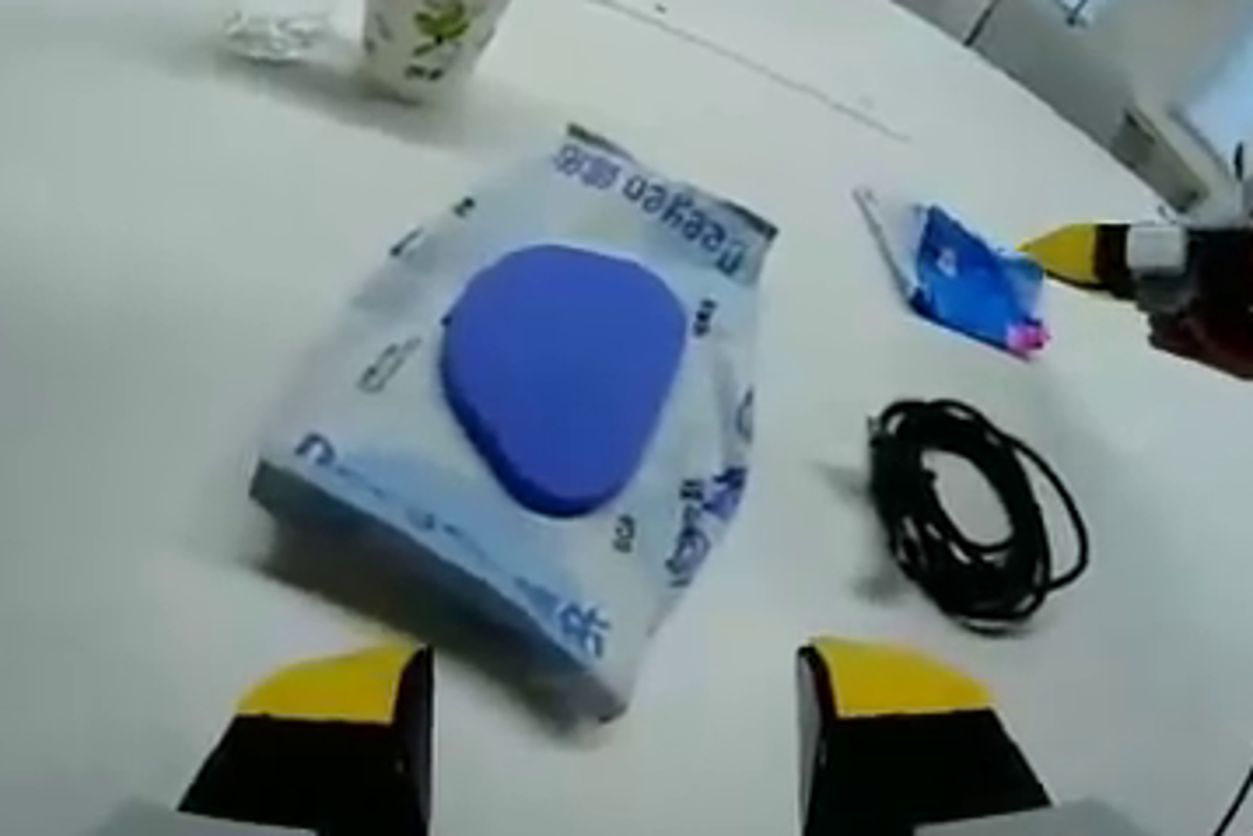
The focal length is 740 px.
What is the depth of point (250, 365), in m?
0.190
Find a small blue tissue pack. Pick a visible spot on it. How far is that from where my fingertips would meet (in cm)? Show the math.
Where the fingertips would meet: at (604, 615), depth ~ 12.4 cm
Small blue tissue pack: at (519, 414), depth ~ 20.5 cm
Forward = object depth - fingertip depth = 20.5 - 12.4 = 8.1 cm
Right of the fingertips ~ -2.5 cm
Down from the fingertips ~ -2.7 cm
Total distance = sqrt(forward**2 + right**2 + down**2) = sqrt(8.1**2 + (-2.5)**2 + (-2.7)**2) = 8.9 cm
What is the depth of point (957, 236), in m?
0.411
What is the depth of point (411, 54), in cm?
28.2
